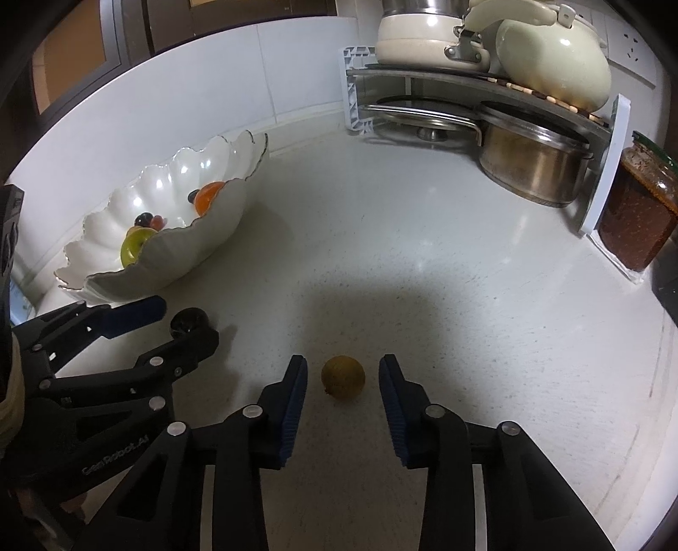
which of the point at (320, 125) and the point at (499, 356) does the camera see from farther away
It would be the point at (320, 125).
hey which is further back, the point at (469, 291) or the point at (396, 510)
Farther: the point at (469, 291)
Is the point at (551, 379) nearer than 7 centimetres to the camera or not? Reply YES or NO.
NO.
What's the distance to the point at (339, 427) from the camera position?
Estimated at 12.0 centimetres.
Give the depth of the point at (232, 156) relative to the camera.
It's 28.2 centimetres away.
